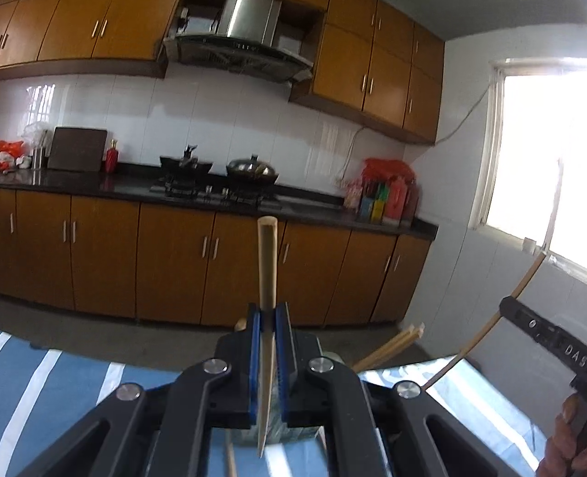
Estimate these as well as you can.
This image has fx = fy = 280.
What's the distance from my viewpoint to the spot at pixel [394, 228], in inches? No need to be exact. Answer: It's roughly 71 inches from the lens.
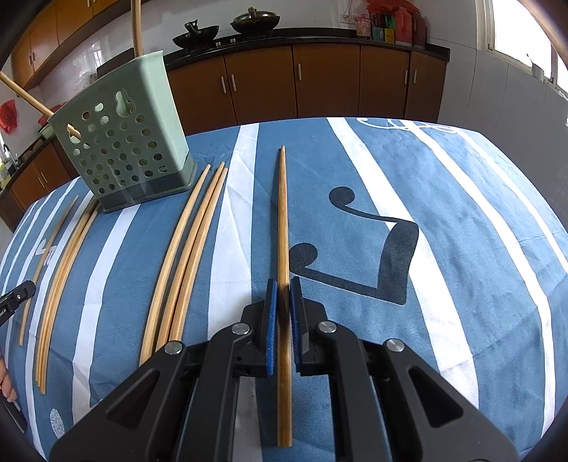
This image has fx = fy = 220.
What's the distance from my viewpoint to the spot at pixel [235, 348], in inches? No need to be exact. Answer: It's roughly 3 inches from the lens.
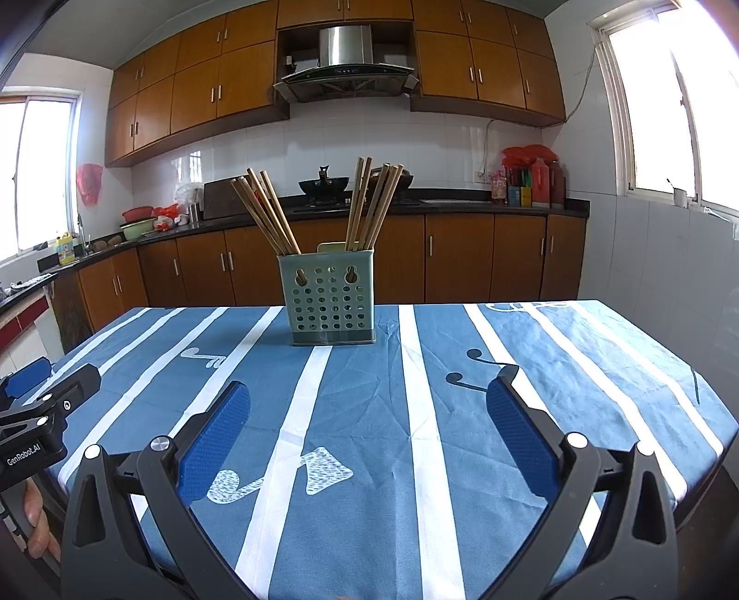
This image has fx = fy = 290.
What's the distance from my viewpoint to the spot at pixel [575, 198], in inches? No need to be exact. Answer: It's roughly 59 inches from the lens.
